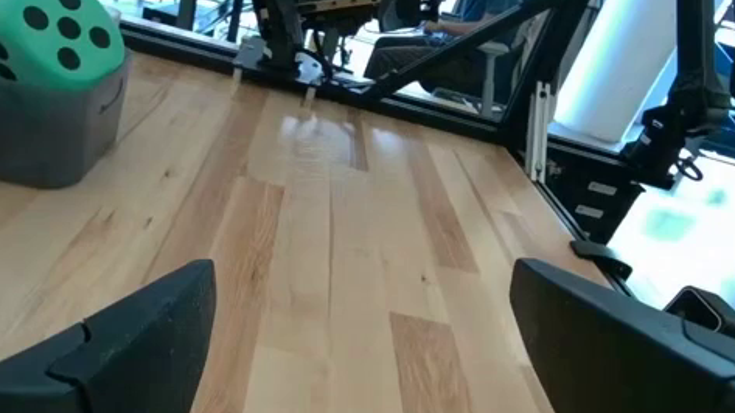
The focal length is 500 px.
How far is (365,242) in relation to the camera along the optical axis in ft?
1.40

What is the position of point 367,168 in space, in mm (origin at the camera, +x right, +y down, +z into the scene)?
(-1, -42, 562)

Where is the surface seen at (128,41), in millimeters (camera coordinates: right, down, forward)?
(-336, -232, 673)

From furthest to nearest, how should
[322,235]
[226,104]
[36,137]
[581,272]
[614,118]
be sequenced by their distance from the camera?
1. [614,118]
2. [226,104]
3. [581,272]
4. [322,235]
5. [36,137]

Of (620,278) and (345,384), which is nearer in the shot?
(345,384)

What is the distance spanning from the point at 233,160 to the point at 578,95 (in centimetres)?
434.1

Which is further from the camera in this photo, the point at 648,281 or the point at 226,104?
the point at 226,104

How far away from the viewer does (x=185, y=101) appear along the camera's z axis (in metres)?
0.57

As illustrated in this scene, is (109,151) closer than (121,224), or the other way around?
(121,224)

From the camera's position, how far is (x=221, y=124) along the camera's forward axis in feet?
1.79

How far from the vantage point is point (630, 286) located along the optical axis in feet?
1.67

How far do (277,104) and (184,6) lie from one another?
4.580 ft

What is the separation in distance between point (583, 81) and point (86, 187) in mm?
4470

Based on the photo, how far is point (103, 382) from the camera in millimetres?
60

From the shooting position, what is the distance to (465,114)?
79.2 cm

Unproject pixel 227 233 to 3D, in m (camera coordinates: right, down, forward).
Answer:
(-0.107, 0.021, 0.378)

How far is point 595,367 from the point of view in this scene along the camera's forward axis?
0.275 feet

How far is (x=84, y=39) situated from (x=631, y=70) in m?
4.48

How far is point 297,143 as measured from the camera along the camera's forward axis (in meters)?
0.56

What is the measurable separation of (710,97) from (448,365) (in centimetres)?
65.0

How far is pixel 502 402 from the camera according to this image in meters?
0.32

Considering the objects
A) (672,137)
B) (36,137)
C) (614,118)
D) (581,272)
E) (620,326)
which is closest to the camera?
(620,326)

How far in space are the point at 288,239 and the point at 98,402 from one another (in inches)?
13.25
